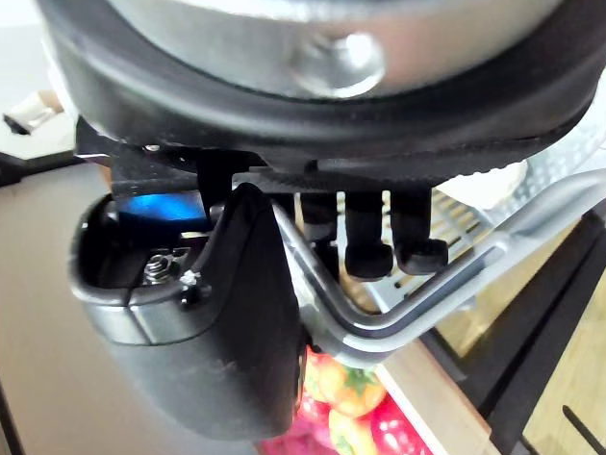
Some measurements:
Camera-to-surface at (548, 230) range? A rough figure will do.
11 centimetres
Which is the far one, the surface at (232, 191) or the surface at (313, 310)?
the surface at (313, 310)
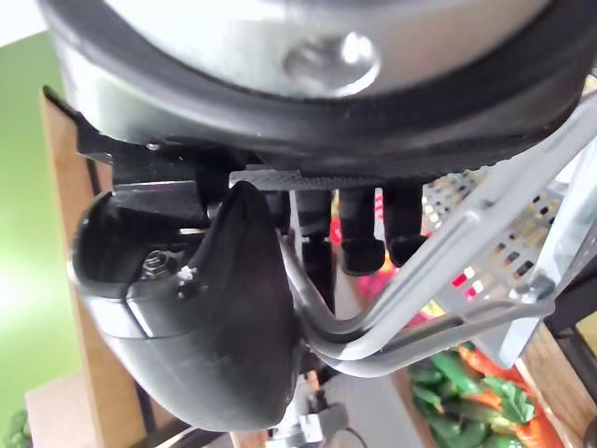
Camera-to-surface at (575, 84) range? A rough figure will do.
5 centimetres
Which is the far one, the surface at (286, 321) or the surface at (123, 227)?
the surface at (286, 321)
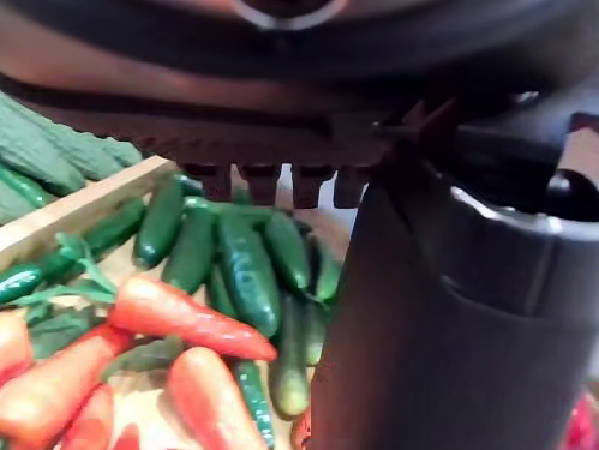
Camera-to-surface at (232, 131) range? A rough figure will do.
6 centimetres
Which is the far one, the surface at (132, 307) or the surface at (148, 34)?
the surface at (132, 307)
